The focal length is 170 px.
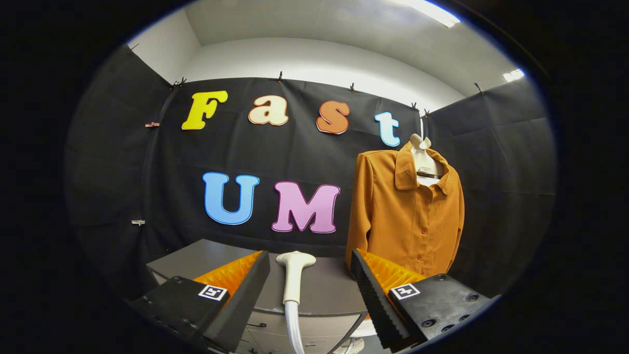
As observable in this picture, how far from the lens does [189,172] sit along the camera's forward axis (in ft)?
2.670

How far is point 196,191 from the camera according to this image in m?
0.815

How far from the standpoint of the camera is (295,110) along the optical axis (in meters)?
0.979

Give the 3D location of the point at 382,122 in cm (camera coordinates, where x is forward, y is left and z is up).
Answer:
(109.2, -48.5, 44.6)

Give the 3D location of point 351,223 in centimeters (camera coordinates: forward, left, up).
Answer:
(44.7, -10.3, -14.5)

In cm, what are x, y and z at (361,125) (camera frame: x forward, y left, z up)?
(105.9, -31.0, 39.2)

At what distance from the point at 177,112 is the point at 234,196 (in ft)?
2.713

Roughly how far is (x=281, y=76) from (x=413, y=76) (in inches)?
55.11

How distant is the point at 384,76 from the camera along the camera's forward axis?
3.977ft

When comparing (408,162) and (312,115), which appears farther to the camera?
(312,115)

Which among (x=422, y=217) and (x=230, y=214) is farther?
(x=230, y=214)

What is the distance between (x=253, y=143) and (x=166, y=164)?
62.5 cm

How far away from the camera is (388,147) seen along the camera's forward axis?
1.080 m

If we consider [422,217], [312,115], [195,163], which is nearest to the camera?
[422,217]

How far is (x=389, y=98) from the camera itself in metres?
1.167

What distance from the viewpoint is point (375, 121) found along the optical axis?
3.558 ft

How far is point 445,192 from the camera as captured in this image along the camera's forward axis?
1.338ft

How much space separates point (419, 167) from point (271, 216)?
2.504 feet

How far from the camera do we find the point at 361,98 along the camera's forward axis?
1092 millimetres

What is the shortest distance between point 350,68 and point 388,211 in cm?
140.7

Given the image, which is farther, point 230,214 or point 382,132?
point 382,132

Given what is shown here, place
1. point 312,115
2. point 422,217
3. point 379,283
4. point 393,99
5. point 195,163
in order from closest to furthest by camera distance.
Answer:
point 379,283 < point 422,217 < point 195,163 < point 312,115 < point 393,99

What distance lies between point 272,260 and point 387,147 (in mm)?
1031
